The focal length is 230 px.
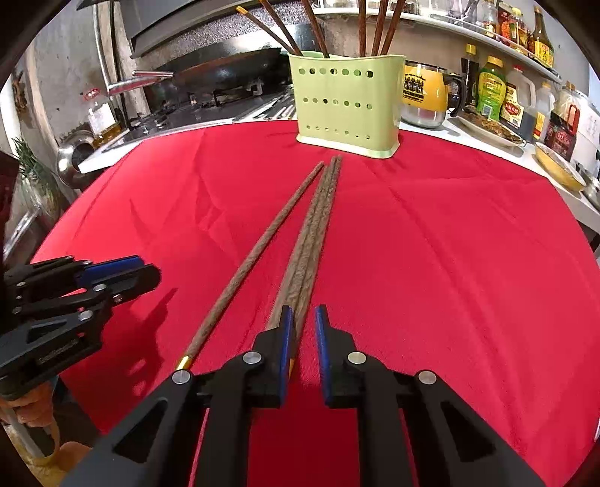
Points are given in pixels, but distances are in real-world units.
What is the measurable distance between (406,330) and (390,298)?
2.5cm

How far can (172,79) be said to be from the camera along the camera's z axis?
1.325 ft

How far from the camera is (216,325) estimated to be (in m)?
0.139

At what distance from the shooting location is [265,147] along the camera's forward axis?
304 millimetres

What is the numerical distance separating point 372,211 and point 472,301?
0.375 feet

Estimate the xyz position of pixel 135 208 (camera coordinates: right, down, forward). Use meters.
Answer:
(-0.225, -0.065, 0.247)

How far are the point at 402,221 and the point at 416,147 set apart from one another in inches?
7.03

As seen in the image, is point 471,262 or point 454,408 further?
point 471,262

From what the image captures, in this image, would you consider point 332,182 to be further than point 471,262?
Yes

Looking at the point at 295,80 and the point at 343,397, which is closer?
the point at 343,397

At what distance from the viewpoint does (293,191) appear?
0.222 meters

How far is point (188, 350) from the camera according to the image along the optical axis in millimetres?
124

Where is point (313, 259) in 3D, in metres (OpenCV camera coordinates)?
(0.007, 0.002, 0.163)

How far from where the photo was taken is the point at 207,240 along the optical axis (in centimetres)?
19.0

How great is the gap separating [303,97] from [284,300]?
0.842ft

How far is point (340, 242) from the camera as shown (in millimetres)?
176

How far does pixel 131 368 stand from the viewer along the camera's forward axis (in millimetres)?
118

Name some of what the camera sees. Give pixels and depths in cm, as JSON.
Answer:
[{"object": "red tablecloth", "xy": [450, 262], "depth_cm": 15.4}, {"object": "green holder", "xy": [345, 105], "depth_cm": 23.1}, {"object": "yellow mug", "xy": [423, 93], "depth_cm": 29.3}]
